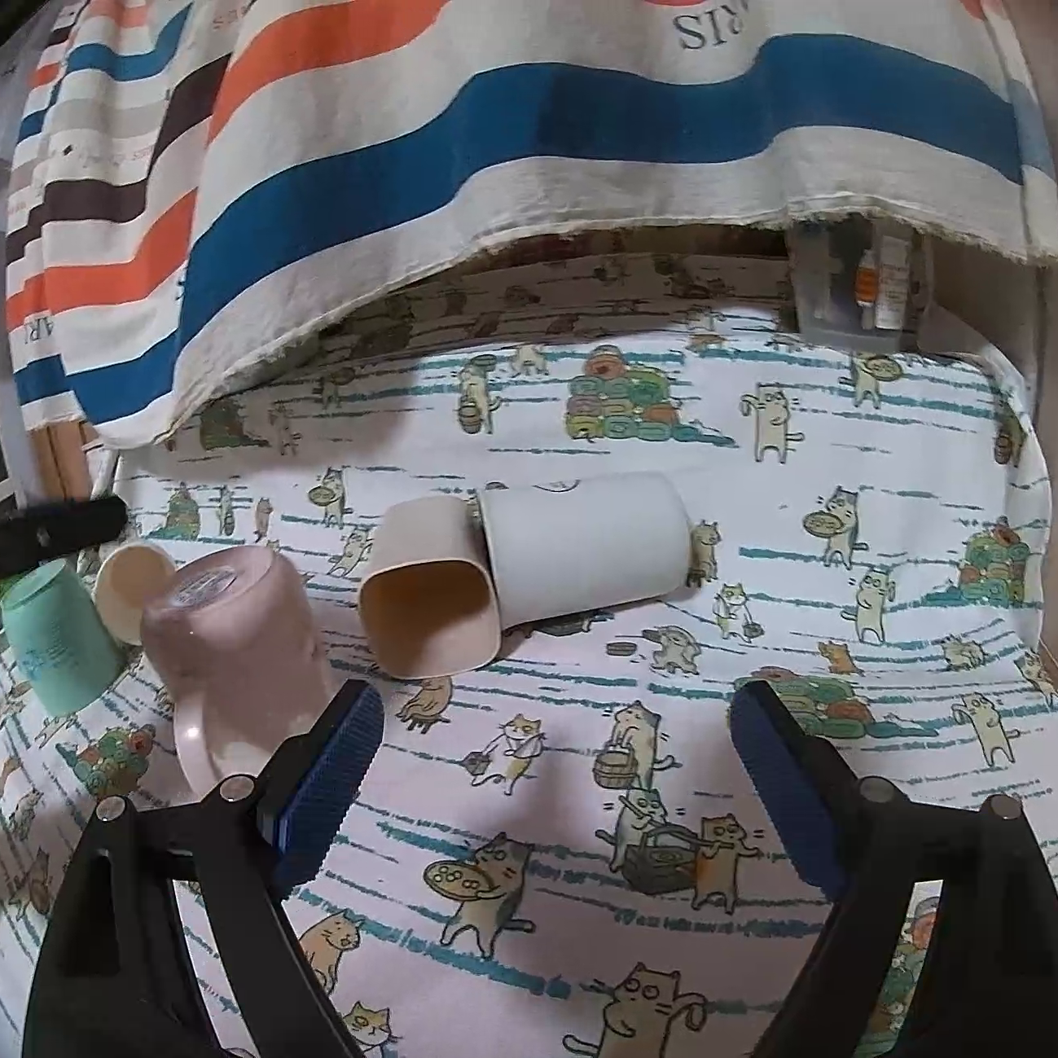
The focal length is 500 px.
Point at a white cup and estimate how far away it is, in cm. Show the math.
Location: (596, 541)
Opposite edges: (578, 480), (600, 607)
Size in the image = sqrt((600 - 578)^2 + (607 - 480)^2) = 129 px
Real size ≈ 7.1 cm
Depth = focal length * real size / size in the image = 500 * 7.1 / 129 = 27.5 cm
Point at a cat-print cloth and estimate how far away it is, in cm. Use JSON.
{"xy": [555, 865], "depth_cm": 15.5}
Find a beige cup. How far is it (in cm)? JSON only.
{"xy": [428, 611], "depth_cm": 29.6}
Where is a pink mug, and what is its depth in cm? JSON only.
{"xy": [234, 644], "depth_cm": 15.7}
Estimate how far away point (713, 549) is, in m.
0.324
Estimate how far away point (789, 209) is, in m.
0.206
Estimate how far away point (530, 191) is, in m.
0.212
